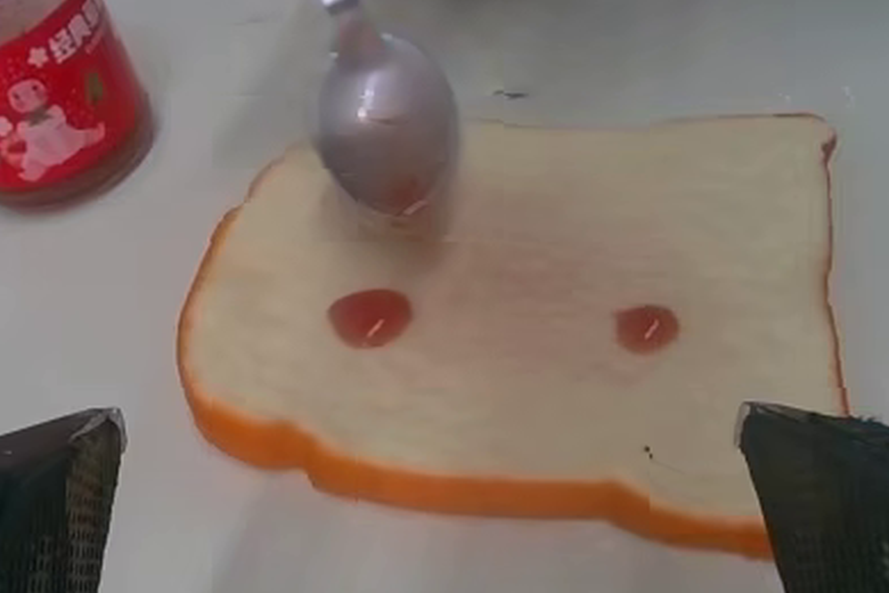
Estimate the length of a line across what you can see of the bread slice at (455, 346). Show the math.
True size: about 13.4 cm
Endpoints: (178, 355), (834, 335)
Size in the image = sqrt((834 - 178)^2 + (355 - 335)^2) = 656 px
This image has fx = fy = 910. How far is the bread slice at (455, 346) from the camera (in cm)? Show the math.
Distance = focal length * true size / size in the image = 910 * 13.4 / 656 = 18.6 cm
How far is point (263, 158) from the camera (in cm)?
25.6
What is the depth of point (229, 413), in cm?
18.6
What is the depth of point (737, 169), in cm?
20.7
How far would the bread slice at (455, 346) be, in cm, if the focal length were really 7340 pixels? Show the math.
Distance = focal length * true size / size in the image = 7340 * 13.4 / 656 = 149.9 cm
